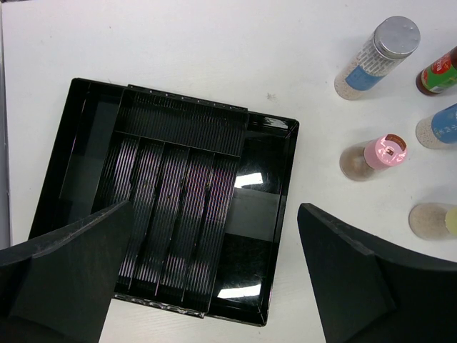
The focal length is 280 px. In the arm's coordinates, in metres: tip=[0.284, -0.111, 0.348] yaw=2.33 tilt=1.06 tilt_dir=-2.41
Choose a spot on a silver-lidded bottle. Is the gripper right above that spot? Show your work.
Silver-lidded bottle: at (395, 38)
Spot straight below the gripper: (215, 220)
Gap right in the picture ≈ 0.238 m
Gap up in the picture ≈ 0.236 m
Picture right, in the arm's axes = (cos(yaw), sin(yaw)) = (cos(2.33), sin(2.33)) = (-0.688, 0.725)
Picture up, in the arm's axes = (-sin(yaw), cos(yaw)) = (-0.725, -0.688)
Move = gap right × picture right + gap up × picture up = 0.238 × (-0.688, 0.725) + 0.236 × (-0.725, -0.688) = (-0.335, 0.010) m
New position = tip + move = (0.284, -0.111) + (-0.335, 0.010) = (-0.051, -0.101) m
Distance to move = √((-0.335)² + 0.010²) = 0.335 m
Lined up (within 0.02 m)? 0.335 ≥ 0.02, so no
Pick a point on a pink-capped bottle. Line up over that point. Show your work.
Pink-capped bottle: at (370, 157)
Spot straight below the gripper: (215, 220)
Gap right in the picture ≈ 0.223 m
Gap up in the picture ≈ 0.089 m
Picture right, in the arm's axes = (cos(yaw), sin(yaw)) = (cos(2.33), sin(2.33)) = (-0.688, 0.725)
Picture up, in the arm's axes = (-sin(yaw), cos(yaw)) = (-0.725, -0.688)
Move = gap right × picture right + gap up × picture up = 0.223 × (-0.688, 0.725) + 0.089 × (-0.725, -0.688) = (-0.218, 0.100) m
New position = tip + move = (0.284, -0.111) + (-0.218, 0.100) = (0.066, -0.011) m
Distance to move = √((-0.218)² + 0.100²) = 0.240 m
Lined up before the move (within 0.02 m)? 0.240 ≥ 0.02, so no
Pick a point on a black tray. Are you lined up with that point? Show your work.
Black tray: at (201, 167)
Spot straight below the gripper: (215, 220)
Gap right in the picture ≈ -0.026 m
Gap up in the picture ≈ 0.089 m
Picture right, in the arm's axes = (cos(yaw), sin(yaw)) = (cos(2.33), sin(2.33)) = (-0.688, 0.725)
Picture up, in the arm's axes = (-sin(yaw), cos(yaw)) = (-0.725, -0.688)
Move = gap right × picture right + gap up × picture up = -0.026 × (-0.688, 0.725) + 0.089 × (-0.725, -0.688) = (-0.047, -0.080) m
New position = tip + move = (0.284, -0.111) + (-0.047, -0.080) = (0.237, -0.191) m
Distance to move = √((-0.047)² + (-0.080)²) = 0.093 m
Lined up (within 0.02 m)? 0.093 ≥ 0.02, so no
